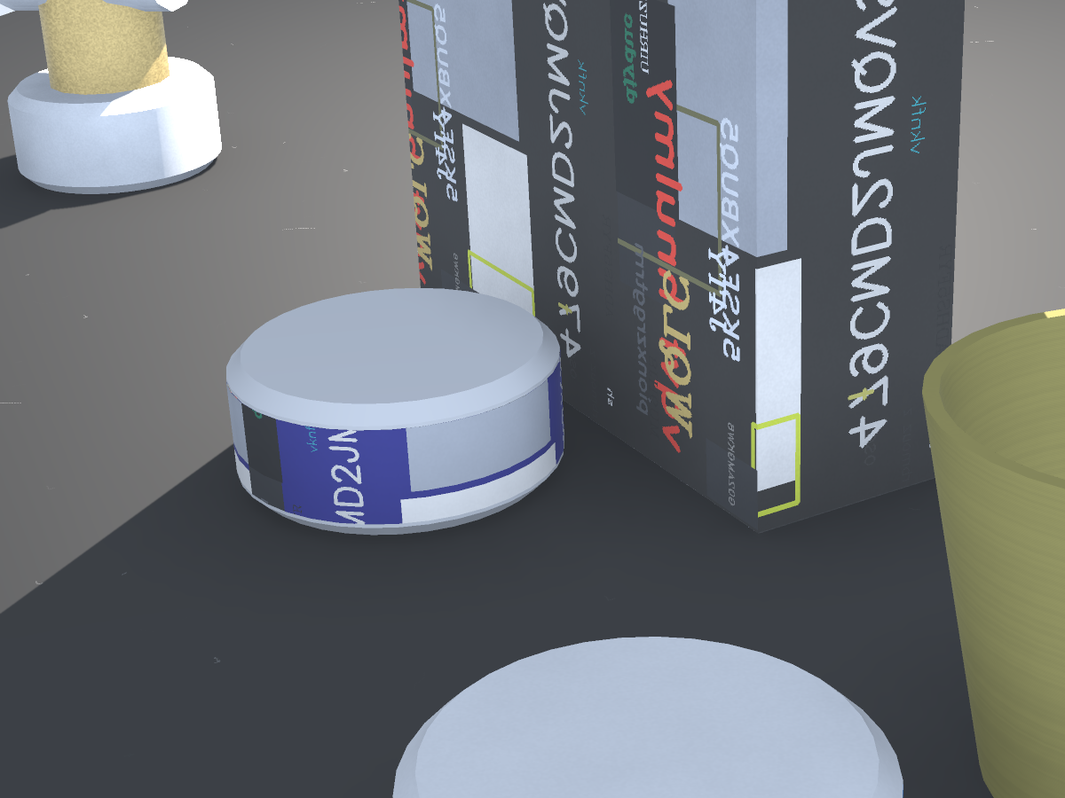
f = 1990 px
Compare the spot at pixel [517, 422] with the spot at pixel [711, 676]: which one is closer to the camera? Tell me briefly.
That would be the spot at pixel [711, 676].

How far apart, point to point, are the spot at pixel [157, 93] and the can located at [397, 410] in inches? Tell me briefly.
About 12.4 inches.

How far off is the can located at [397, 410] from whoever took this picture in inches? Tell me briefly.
18.5 inches or so.

